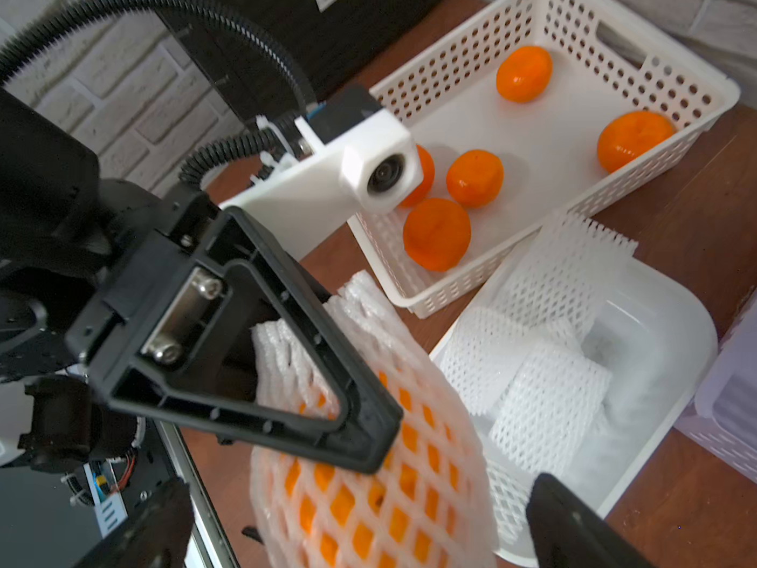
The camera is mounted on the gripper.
Input: Estimate how much forward motion is left before the fingertips draw even with the white bin located at x=690, y=319. Report lengths in mm. Leave out the unit.
Output: 182
Input: Given the gripper's current pointing direction, how far ahead of the fingertips is the white perforated basket located at x=701, y=84? Report lengths in mm. Leave out the unit.
Output: 299
Input: Which side of the fingers is the white perforated basket located at x=701, y=84 on, and how far over? Report lengths in mm.
Output: right: 296
Input: vertical offset, wrist-cam image, gripper line to the white perforated basket located at x=701, y=84
Report lengths in mm.
Output: up: 96
Input: Could you tell me how far to the left or right the white bin located at x=690, y=319 is from the fingers? Report lengths in mm.
Output: right: 254
